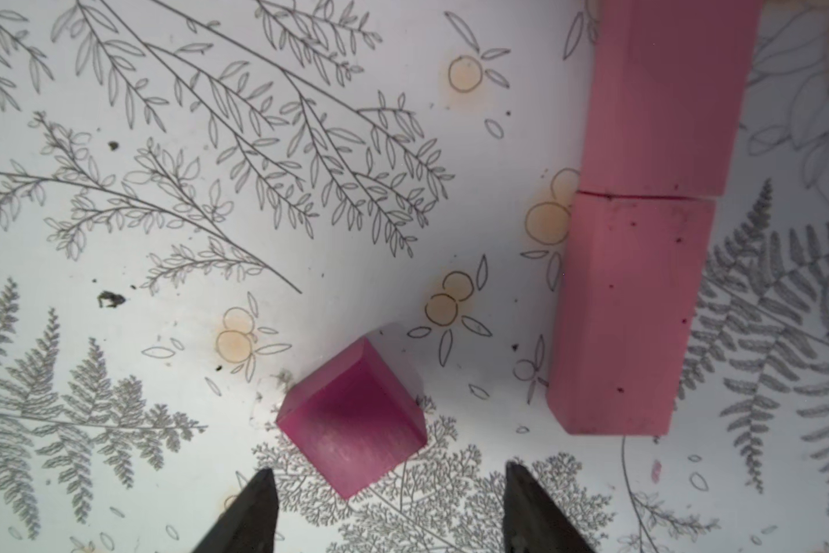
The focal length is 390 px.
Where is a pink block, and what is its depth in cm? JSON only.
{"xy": [634, 255], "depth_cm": 9.7}
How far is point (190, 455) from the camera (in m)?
0.12
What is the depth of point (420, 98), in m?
0.10
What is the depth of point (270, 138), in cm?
10.2
